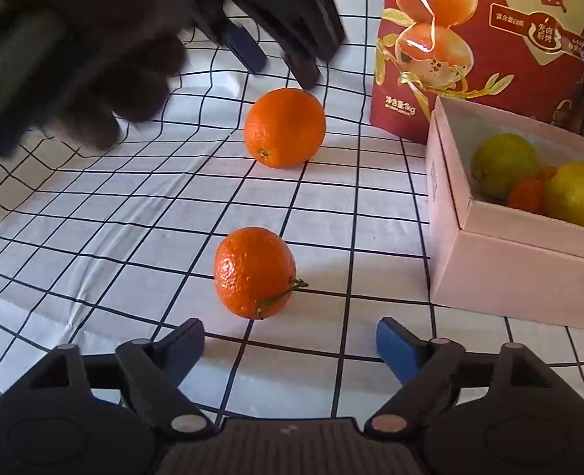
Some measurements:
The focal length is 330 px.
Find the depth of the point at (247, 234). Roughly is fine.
14 centimeters

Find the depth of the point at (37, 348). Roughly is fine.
15 centimeters

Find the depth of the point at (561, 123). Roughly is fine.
26 centimeters

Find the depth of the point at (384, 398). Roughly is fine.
13 centimeters

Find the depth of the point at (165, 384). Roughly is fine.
7 centimeters

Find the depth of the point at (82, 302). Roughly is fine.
18 centimeters

